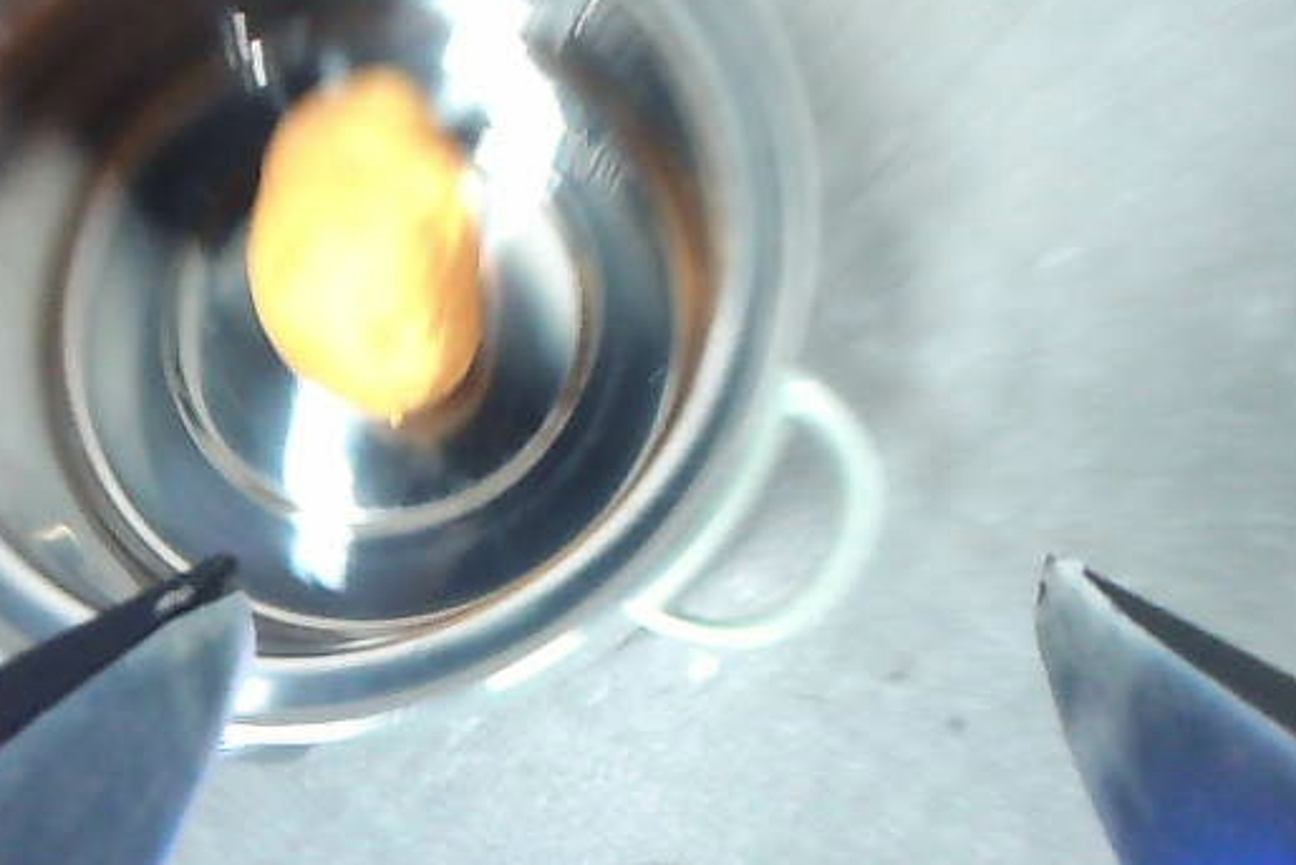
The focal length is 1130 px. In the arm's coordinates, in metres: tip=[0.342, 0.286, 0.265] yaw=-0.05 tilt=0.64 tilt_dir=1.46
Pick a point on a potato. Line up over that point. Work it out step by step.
Potato: pixel (369, 245)
Going straight down, the gripper lands at: (615, 628)
Gap right in the picture ≈ -0.066 m
Gap up in the picture ≈ 0.098 m
Picture right, in the arm's axes = (cos(yaw), sin(yaw)) = (cos(-0.05), sin(-0.05)) = (0.999, -0.050)
Picture up, in the arm's axes = (-sin(yaw), cos(yaw)) = (0.050, 0.999)
Move = gap right × picture right + gap up × picture up = -0.066 × (0.999, -0.050) + 0.098 × (0.050, 0.999) = (-0.061, 0.101) m
Target = tip + move = (0.342, 0.286) + (-0.061, 0.101) = (0.281, 0.387) m
Distance to move = √((-0.061)² + 0.101²) = 0.118 m
Lined up before the move (within 0.02 m)? 0.118 ≥ 0.02, so no
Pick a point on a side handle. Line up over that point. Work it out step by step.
Side handle: pixel (810, 523)
Going straight down, the gripper lands at: (615, 628)
Gap right in the picture ≈ 0.070 m
Gap up in the picture ≈ 0.041 m
Picture right, in the arm's axes = (cos(yaw), sin(yaw)) = (cos(-0.05), sin(-0.05)) = (0.999, -0.050)
Picture up, in the arm's axes = (-sin(yaw), cos(yaw)) = (0.050, 0.999)
Move = gap right × picture right + gap up × picture up = 0.070 × (0.999, -0.050) + 0.041 × (0.050, 0.999) = (0.072, 0.037) m
Target = tip + move = (0.342, 0.286) + (0.072, 0.037) = (0.414, 0.323) m
Distance to move = √(0.072² + 0.037²) = 0.081 m
Lined up before the move (within 0.02 m)? 0.081 ≥ 0.02, so no
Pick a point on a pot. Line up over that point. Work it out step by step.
Pot: pixel (760, 142)
Going straight down, the gripper lands at: (615, 628)
Gap right in the picture ≈ 0.033 m
Gap up in the picture ≈ 0.117 m
Picture right, in the arm's axes = (cos(yaw), sin(yaw)) = (cos(-0.05), sin(-0.05)) = (0.999, -0.050)
Picture up, in the arm's axes = (-sin(yaw), cos(yaw)) = (0.050, 0.999)
Move = gap right × picture right + gap up × picture up = 0.033 × (0.999, -0.050) + 0.117 × (0.050, 0.999) = (0.039, 0.115) m
Target = tip + move = (0.342, 0.286) + (0.039, 0.115) = (0.381, 0.401) m
Distance to move = √(0.039² + 0.115²) = 0.121 m
Lined up before the move (within 0.02 m)? 0.121 ≥ 0.02, so no
